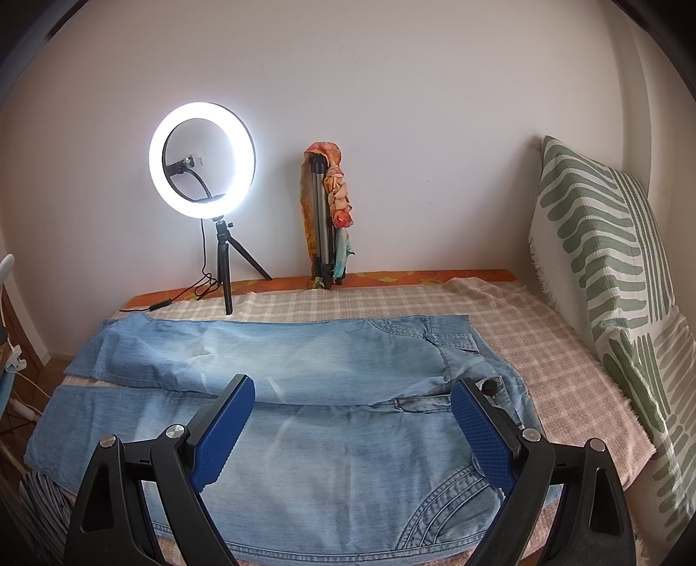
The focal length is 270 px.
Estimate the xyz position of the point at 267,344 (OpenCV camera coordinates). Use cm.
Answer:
(-14.5, 7.5, 45.2)

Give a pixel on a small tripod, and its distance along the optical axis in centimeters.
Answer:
(224, 255), 54.1 centimeters

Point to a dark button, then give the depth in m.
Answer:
(490, 386), 0.311 m

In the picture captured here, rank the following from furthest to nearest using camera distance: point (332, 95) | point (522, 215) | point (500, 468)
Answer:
point (522, 215) → point (332, 95) → point (500, 468)

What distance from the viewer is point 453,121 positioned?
47.9 centimetres

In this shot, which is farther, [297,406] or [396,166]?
[396,166]

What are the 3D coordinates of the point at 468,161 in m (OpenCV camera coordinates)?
(0.281, -0.332, 0.533)

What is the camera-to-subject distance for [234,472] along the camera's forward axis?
0.800ft

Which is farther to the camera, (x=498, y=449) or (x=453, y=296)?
(x=453, y=296)

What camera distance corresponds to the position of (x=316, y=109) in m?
0.461

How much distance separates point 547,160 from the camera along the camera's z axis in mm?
469

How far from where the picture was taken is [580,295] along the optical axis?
0.442m

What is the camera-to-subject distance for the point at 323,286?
58.9cm

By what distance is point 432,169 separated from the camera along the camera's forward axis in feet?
1.791

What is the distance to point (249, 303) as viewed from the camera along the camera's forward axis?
56.0 cm

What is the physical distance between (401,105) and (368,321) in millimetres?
469

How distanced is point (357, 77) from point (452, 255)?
1.635 feet

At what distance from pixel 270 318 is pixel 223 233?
221 millimetres

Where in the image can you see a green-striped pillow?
(609, 279)

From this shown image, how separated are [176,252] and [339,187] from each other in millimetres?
484
